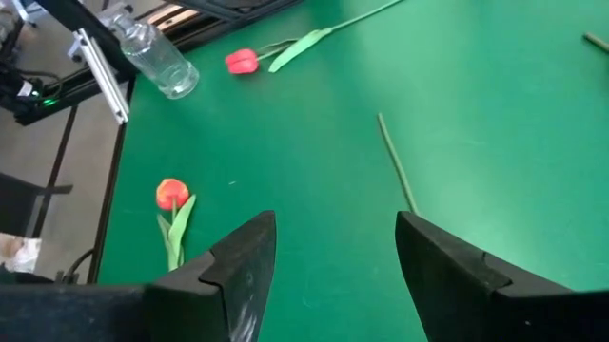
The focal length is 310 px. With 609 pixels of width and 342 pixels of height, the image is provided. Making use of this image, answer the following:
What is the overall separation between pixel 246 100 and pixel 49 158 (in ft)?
1.28

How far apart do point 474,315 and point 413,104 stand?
0.30 meters

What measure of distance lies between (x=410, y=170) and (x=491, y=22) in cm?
21.0

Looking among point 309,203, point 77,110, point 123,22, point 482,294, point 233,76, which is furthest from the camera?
point 77,110

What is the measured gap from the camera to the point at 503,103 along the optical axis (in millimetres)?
302

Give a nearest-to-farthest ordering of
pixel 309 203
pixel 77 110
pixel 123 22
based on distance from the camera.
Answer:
pixel 309 203
pixel 123 22
pixel 77 110

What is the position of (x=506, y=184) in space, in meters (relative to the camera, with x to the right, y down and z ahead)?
(0.174, 0.010, 0.267)

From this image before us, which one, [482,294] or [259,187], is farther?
[259,187]

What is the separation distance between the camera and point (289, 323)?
0.28 meters

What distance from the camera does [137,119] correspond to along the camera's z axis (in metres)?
0.50

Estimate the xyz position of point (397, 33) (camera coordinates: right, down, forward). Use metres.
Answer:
(0.114, -0.180, 0.393)

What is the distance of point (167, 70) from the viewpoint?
43.6 centimetres

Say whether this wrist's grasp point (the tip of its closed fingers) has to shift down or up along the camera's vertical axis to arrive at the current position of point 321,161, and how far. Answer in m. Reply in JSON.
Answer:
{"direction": "up", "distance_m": 0.032}

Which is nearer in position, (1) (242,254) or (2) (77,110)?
(1) (242,254)

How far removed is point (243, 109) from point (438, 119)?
0.821ft

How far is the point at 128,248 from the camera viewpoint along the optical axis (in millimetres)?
379

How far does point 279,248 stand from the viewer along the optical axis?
313 millimetres

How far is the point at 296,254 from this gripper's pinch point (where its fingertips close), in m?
0.20

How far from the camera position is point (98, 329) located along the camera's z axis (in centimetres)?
3.5

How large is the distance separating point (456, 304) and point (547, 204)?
0.24 meters

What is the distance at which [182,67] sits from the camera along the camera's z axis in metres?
0.45

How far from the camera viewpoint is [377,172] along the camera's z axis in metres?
0.31

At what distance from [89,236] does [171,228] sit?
0.503 feet

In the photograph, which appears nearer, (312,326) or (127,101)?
(312,326)

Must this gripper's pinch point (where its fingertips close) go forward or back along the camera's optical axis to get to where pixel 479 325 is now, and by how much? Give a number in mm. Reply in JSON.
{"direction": "back", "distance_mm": 47}

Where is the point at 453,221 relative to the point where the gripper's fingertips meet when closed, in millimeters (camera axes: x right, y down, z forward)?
(117, 24, 159)

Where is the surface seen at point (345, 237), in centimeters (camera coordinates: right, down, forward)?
(3.6, 6.2, 29.4)
